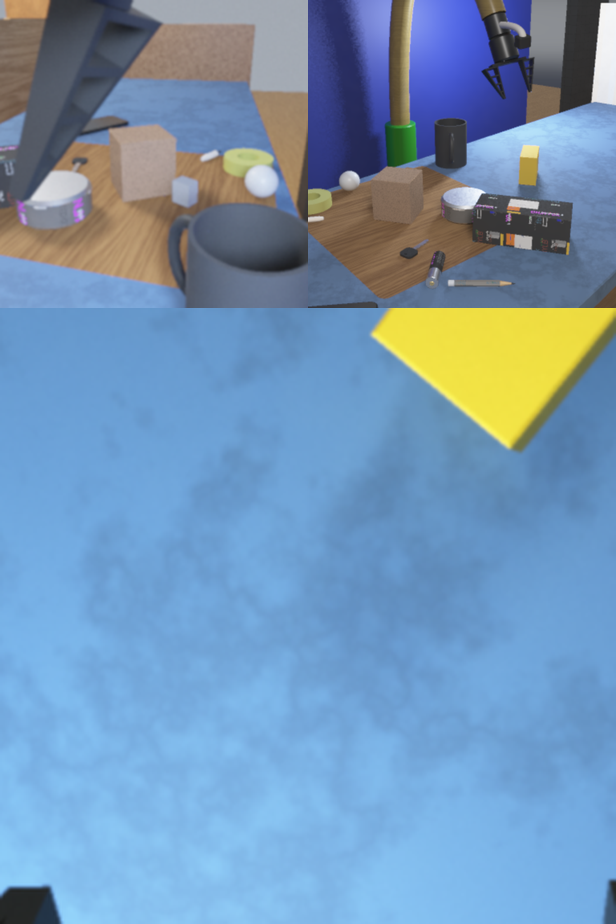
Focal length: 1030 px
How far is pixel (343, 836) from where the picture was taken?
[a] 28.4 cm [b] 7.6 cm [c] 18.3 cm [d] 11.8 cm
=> a
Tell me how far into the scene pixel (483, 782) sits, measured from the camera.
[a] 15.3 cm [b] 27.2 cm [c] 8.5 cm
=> b
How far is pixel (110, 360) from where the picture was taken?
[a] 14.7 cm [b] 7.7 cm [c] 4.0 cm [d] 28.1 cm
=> d
